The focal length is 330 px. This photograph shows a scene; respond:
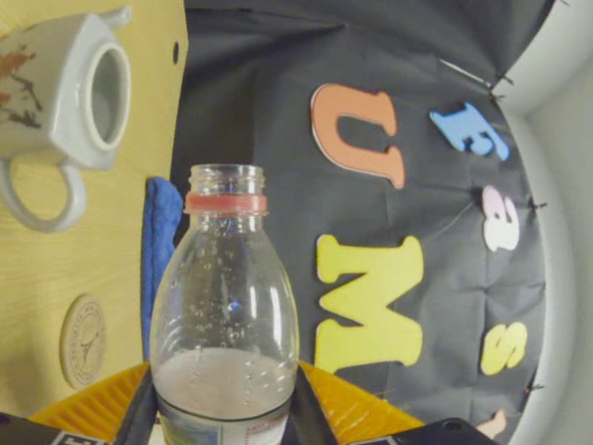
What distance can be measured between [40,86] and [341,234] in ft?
2.359

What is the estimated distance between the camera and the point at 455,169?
96.9cm

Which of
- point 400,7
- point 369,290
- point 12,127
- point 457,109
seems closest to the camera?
point 12,127

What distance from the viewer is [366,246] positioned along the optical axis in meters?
0.774

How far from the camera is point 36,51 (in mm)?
73

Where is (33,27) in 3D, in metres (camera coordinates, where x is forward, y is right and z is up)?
(0.073, -0.103, 0.097)

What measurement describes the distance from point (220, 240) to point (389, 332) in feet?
2.444

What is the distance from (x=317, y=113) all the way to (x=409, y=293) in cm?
58.7

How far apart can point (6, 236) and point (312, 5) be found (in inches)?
44.02

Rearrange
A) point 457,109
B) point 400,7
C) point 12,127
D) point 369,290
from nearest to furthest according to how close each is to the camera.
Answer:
1. point 12,127
2. point 369,290
3. point 400,7
4. point 457,109

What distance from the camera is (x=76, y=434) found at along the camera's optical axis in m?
0.052

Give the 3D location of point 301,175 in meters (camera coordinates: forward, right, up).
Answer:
(0.766, 0.015, 0.127)

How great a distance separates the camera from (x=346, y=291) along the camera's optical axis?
728mm

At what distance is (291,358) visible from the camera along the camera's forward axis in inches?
4.31

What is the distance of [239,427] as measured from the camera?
3.69 inches

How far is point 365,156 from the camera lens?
0.850 metres

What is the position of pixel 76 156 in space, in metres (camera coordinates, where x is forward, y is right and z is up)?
(0.096, -0.081, 0.029)

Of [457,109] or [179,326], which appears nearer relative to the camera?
[179,326]

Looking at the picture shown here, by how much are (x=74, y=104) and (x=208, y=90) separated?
2.456 feet

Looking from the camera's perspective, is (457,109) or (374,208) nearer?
(374,208)

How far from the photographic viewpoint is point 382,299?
2.467 ft

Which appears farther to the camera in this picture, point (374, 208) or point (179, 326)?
point (374, 208)

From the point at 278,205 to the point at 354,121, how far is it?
0.384m
